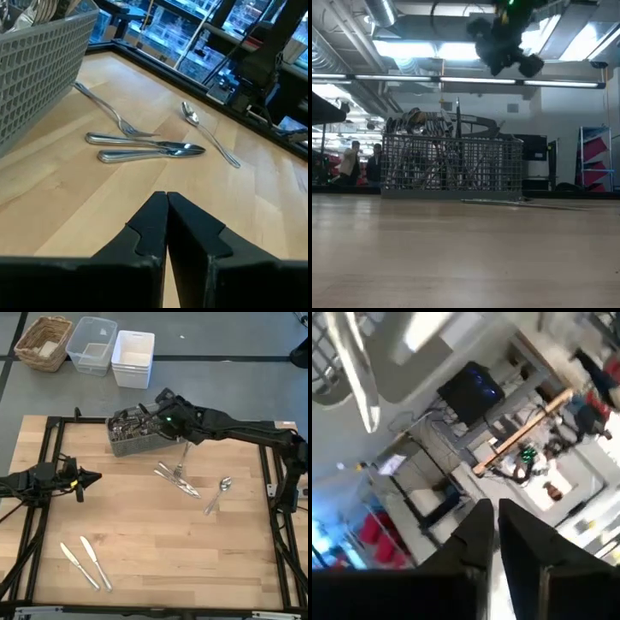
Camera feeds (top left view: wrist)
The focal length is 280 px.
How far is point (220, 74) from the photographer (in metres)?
0.935

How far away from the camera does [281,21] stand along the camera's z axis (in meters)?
0.592

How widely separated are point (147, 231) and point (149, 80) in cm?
63.1

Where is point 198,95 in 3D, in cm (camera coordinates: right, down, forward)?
(11.2, -14.9, 71.8)

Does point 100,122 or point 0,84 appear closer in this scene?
point 0,84

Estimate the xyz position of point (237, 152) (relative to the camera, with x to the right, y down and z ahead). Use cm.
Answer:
(16.0, -0.2, 55.1)

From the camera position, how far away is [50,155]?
0.303m

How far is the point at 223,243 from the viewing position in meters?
0.066

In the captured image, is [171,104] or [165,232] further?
[171,104]

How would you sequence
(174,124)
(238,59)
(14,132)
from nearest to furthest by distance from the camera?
(14,132)
(174,124)
(238,59)

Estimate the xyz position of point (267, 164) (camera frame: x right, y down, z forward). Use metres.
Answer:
(0.225, 0.022, 0.572)

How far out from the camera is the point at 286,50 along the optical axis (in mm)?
997

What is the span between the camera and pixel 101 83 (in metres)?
0.529

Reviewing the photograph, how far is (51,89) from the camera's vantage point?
1.099 ft

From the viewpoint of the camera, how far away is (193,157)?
453 mm

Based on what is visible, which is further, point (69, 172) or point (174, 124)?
point (174, 124)

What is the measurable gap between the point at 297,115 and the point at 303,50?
0.226m

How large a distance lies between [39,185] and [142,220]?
0.698 feet

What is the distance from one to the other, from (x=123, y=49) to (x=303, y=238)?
0.599 metres

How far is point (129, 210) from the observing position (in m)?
0.291

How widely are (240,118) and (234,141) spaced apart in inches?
5.43

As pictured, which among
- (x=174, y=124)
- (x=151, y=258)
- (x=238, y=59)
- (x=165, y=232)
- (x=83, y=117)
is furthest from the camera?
(x=238, y=59)

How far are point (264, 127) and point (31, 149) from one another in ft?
1.933
